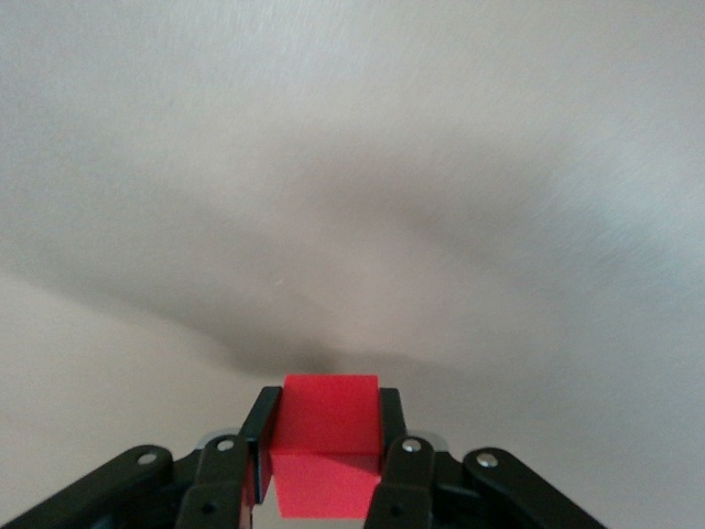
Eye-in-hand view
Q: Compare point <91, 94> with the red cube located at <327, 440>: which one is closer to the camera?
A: the red cube located at <327, 440>
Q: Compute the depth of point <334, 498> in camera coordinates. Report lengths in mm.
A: 128 millimeters
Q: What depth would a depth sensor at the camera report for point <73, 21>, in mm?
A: 150 millimeters
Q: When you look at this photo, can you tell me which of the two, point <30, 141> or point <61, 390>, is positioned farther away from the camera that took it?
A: point <61, 390>
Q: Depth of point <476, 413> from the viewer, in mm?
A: 199 millimeters
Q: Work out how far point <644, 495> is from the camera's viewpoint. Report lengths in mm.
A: 205 millimeters
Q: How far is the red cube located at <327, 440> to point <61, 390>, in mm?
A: 165 millimeters
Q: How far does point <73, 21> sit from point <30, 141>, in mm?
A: 50 millimeters
